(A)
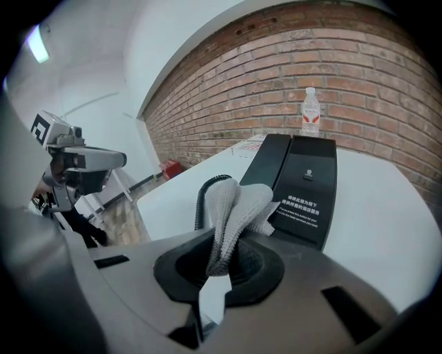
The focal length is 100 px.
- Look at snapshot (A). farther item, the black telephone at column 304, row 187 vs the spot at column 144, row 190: spot at column 144, row 190
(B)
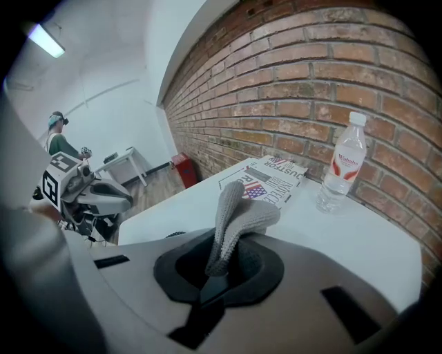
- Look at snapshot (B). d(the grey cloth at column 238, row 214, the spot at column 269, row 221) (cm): 3.2
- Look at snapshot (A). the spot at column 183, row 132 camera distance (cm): 101.8
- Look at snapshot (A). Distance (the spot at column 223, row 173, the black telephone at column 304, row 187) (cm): 21.6
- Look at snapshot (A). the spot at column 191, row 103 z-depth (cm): 74.0
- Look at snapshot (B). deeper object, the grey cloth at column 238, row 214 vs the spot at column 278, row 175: spot at column 278, row 175
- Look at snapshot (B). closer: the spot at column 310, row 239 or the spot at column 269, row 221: spot at column 269, row 221
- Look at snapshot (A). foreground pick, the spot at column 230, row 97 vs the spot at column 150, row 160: spot at column 230, row 97
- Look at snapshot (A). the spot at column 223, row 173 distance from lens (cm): 29.8
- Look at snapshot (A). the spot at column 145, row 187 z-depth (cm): 204.0
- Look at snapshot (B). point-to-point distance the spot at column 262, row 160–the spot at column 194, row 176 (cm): 111.3
